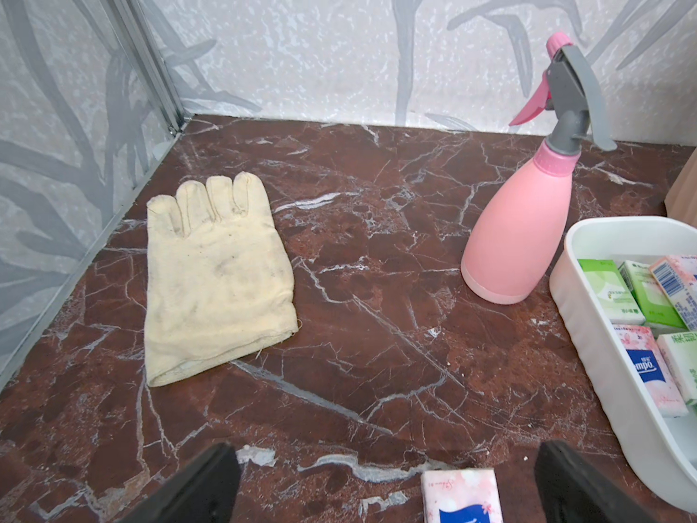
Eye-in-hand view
Q: Tapping the beige glove seen at (221, 277) on its right side as the camera sees it: will that move the beige glove seen at (221, 277) away from the pink spray bottle seen at (517, 232)?
A: no
B: yes
A: B: yes
Q: If the beige glove seen at (221, 277) shifted slightly right in the frame, would the horizontal distance between the beige glove seen at (221, 277) and the pink spray bottle seen at (517, 232) shrink?
A: no
B: yes
A: B: yes
Q: Would the pink packet seen at (635, 336) have to move rightward in the picture to reach its centre?
A: yes
B: no
A: B: no
